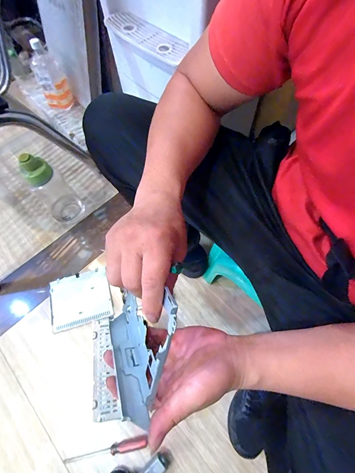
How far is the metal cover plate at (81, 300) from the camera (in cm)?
74.3
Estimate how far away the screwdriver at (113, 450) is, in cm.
58.8
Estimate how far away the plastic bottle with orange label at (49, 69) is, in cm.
92.4
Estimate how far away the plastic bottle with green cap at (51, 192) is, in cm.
74.7
